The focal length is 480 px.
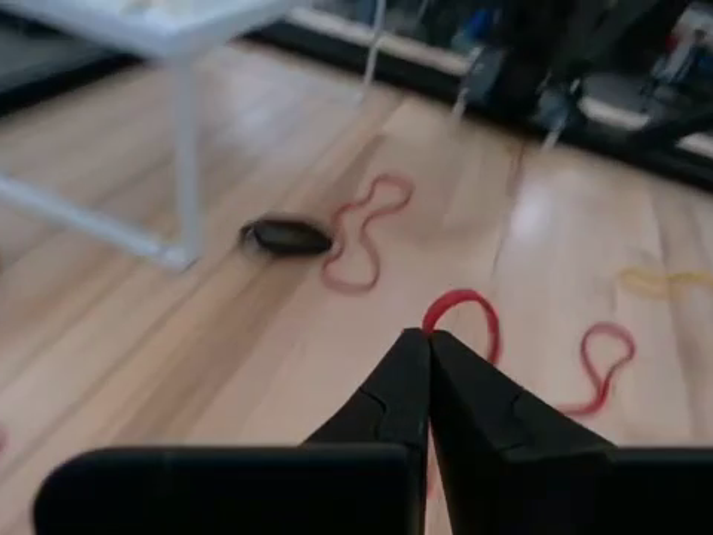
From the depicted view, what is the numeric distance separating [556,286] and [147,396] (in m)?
0.269

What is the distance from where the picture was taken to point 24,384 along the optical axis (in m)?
0.224

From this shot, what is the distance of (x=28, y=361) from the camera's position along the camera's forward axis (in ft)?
0.761

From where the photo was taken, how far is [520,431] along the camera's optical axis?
0.060 metres

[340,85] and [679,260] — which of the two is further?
[340,85]

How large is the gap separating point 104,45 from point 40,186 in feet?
0.678

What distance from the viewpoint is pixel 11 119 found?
0.381 meters

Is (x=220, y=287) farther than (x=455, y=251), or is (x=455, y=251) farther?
(x=455, y=251)

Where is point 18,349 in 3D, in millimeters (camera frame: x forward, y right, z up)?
(236, -160, -39)

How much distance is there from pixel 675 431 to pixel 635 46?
21.6cm

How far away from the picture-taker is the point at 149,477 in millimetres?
36

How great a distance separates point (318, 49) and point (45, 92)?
28.9 centimetres

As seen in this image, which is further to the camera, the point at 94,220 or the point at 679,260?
the point at 679,260

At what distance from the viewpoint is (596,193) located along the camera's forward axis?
455 mm

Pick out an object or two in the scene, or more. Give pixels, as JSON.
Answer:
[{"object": "band", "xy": [465, 303]}]

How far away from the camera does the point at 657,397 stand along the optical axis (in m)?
0.275

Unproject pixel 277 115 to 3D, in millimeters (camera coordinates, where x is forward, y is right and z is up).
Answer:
(461, -74, 144)

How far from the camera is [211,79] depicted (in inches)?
19.48
